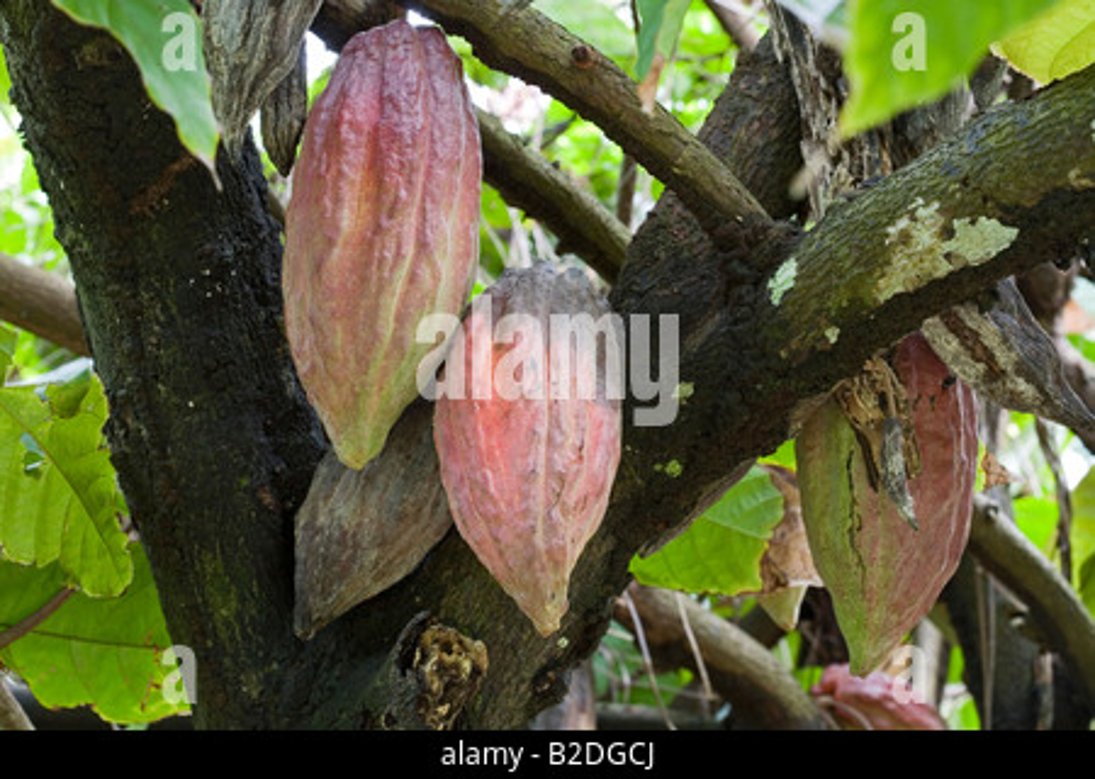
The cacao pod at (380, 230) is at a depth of 799 millimetres.
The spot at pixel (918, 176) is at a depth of 805 millimetres.
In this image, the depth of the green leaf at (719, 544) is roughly 1207 millimetres.
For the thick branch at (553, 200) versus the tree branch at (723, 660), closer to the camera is the thick branch.
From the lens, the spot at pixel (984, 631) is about 1413 millimetres away.
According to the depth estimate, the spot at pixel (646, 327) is 909 millimetres from the camera.
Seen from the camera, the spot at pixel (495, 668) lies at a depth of 895 millimetres.
